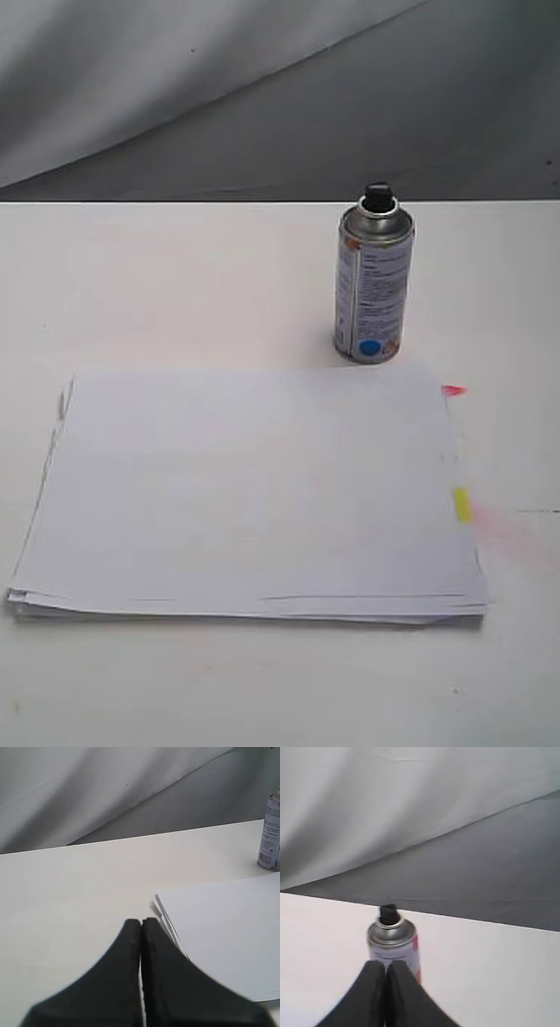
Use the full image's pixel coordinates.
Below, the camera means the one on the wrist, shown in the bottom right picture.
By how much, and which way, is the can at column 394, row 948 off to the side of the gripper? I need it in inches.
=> 0.7 inches to the right
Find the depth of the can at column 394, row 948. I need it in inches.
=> 15.5 inches
